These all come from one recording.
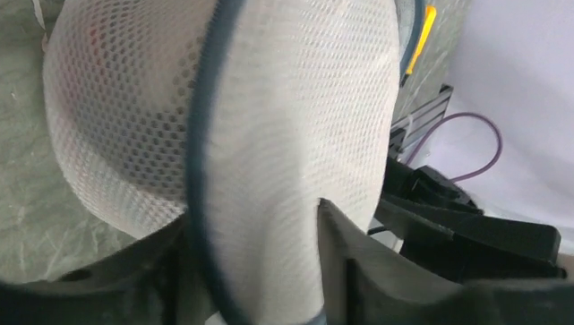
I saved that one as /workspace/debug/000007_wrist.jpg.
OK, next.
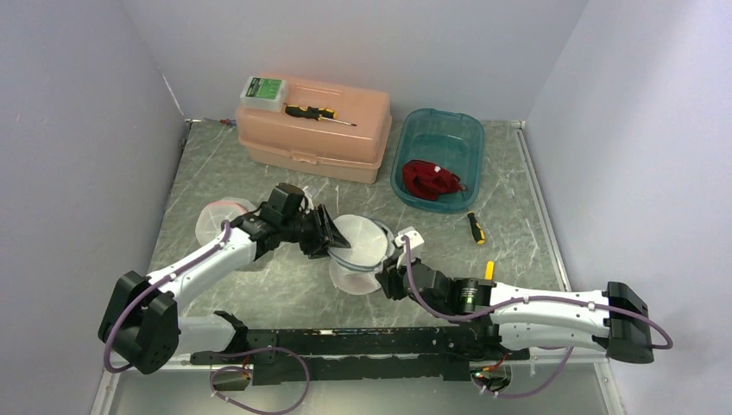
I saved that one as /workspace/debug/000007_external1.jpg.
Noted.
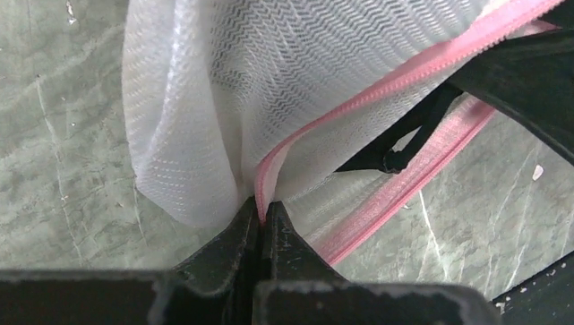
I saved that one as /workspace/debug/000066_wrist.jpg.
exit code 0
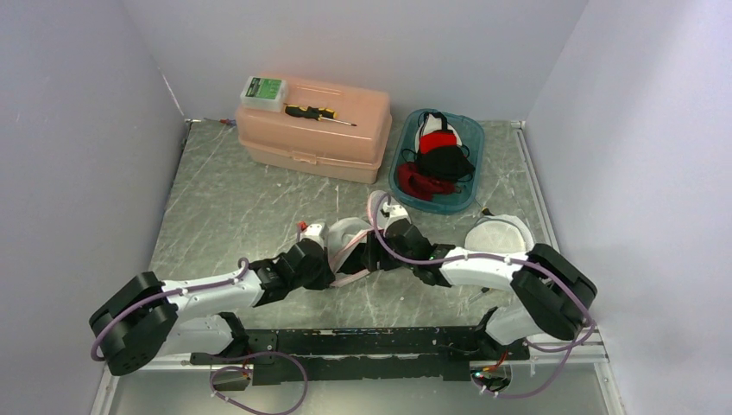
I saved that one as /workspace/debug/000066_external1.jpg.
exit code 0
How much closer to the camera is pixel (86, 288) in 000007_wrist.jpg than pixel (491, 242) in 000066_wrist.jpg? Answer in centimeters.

17 cm

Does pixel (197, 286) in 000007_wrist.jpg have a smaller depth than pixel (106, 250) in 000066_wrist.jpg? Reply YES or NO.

YES

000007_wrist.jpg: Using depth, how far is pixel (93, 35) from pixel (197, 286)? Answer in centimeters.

10 cm

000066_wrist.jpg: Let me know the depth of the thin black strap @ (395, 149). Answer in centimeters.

17 cm

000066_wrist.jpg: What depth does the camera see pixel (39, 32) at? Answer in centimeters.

12 cm

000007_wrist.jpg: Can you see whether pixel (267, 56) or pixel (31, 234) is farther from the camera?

Pixel (31, 234)

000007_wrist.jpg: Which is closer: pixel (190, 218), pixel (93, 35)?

Pixel (190, 218)

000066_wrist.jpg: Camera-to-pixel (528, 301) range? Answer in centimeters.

26 cm

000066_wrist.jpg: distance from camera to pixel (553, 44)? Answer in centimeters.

11 cm

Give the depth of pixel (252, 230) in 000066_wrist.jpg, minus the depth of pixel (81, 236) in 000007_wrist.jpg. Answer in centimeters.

-14 cm

